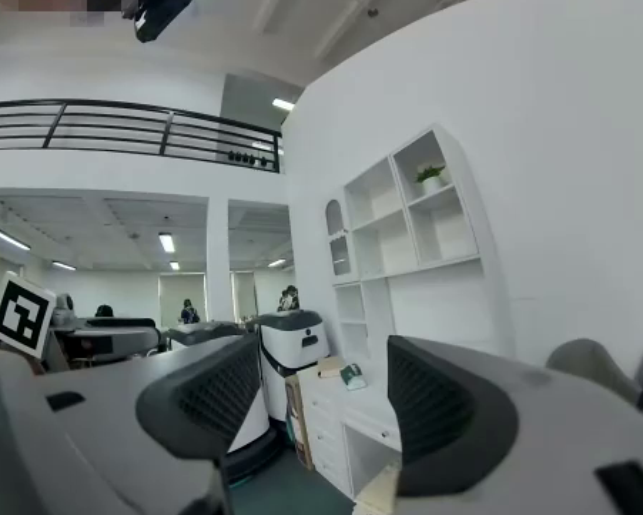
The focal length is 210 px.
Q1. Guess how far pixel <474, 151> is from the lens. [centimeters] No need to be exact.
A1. ~90 centimeters.

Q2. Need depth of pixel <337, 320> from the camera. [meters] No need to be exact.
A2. ~1.92 meters.

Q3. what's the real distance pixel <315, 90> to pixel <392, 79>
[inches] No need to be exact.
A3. ~51 inches.

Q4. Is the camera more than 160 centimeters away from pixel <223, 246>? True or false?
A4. True.

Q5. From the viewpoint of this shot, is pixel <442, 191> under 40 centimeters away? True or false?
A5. False.

